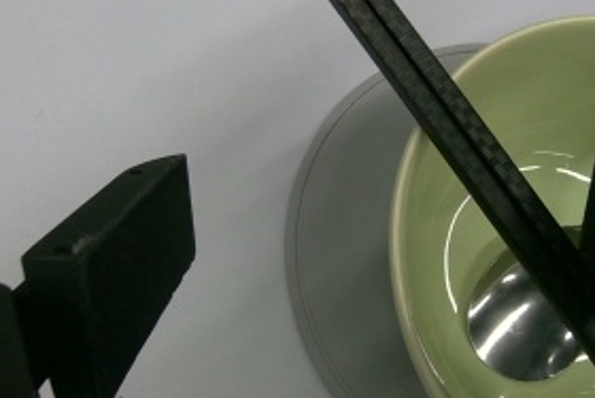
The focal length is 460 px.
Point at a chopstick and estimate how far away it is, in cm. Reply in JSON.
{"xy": [423, 84], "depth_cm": 10.3}
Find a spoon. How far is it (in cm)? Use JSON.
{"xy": [525, 345], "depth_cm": 14.1}
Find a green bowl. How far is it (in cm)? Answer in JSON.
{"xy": [583, 88], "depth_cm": 14.2}
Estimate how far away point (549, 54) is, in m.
0.129
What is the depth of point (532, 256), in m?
0.091
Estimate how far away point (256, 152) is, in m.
0.177
